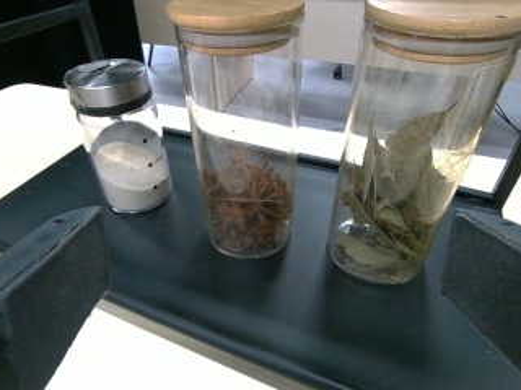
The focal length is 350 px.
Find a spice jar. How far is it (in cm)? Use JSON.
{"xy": [108, 85], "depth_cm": 22.5}
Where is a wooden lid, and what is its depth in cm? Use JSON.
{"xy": [438, 18], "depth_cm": 12.9}
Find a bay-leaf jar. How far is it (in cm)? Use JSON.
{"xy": [440, 44], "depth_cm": 13.4}
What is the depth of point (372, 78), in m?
0.161
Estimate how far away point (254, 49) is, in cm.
16.0
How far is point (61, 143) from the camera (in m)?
0.403
